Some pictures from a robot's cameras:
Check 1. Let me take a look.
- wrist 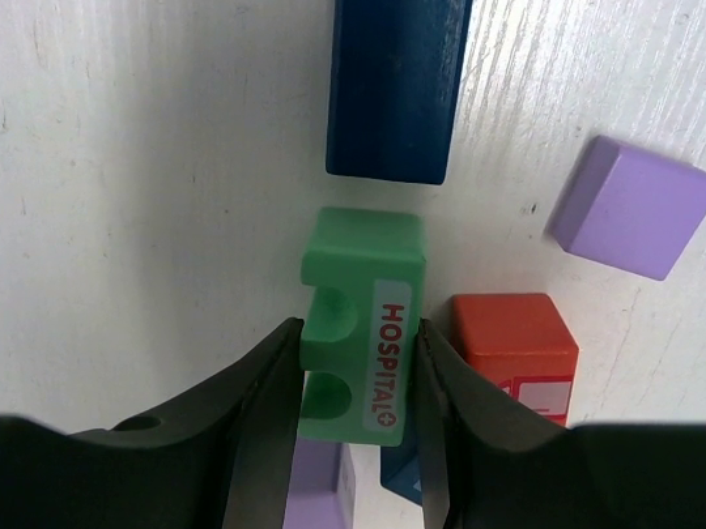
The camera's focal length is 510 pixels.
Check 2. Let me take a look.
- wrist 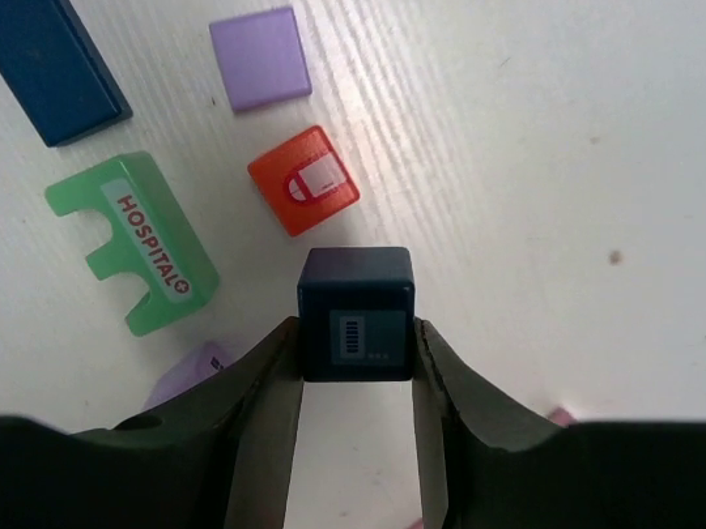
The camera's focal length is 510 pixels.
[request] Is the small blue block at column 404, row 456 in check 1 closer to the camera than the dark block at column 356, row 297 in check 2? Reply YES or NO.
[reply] NO
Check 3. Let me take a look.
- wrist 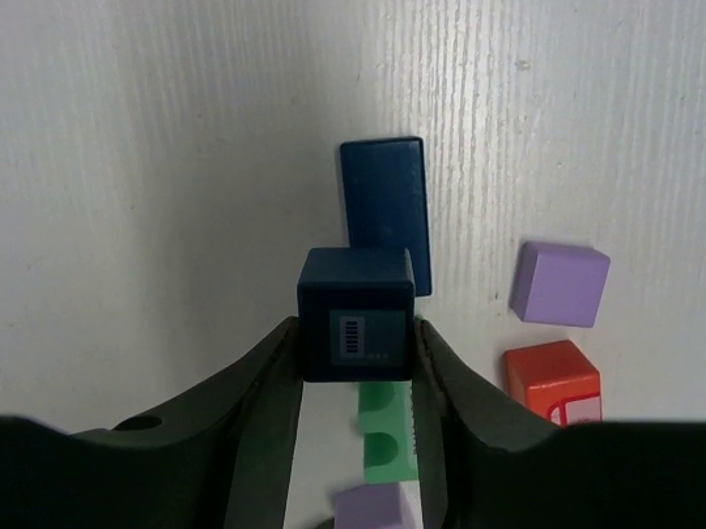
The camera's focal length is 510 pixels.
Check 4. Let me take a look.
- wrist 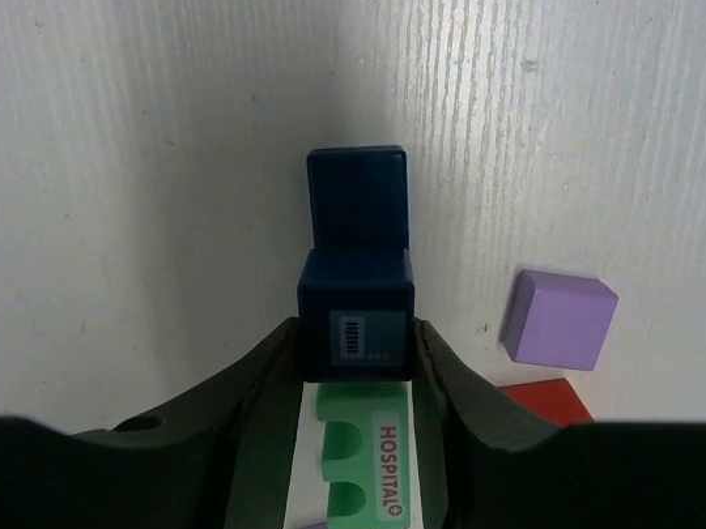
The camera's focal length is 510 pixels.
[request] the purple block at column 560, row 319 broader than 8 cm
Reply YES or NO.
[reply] NO
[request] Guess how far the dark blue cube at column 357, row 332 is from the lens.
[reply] 13.2 cm
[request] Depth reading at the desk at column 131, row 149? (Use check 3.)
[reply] 19.0 cm
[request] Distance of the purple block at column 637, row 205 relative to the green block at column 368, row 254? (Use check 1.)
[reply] 7.0 cm
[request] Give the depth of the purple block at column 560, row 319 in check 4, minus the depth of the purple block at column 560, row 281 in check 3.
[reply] -2.6 cm
